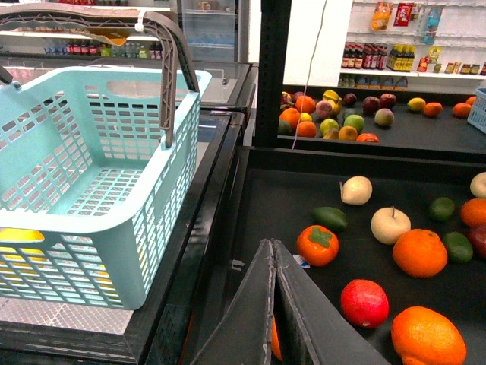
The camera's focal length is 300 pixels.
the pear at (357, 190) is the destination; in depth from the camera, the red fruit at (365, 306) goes farther
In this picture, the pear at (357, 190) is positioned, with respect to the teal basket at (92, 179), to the right.
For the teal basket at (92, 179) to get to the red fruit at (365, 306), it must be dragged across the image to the right.
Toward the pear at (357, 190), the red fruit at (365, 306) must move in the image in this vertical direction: up.
